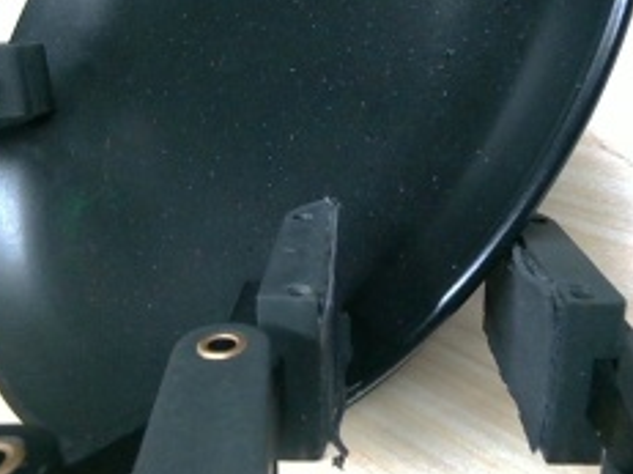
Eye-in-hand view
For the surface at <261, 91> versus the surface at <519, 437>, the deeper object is the surface at <261, 91>.
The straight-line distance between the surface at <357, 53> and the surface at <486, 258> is 92 mm.
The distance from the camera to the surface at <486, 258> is 82 mm.
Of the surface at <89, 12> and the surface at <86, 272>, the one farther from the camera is the surface at <89, 12>.
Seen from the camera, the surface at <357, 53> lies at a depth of 157 mm.
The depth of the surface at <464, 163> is 101 mm.
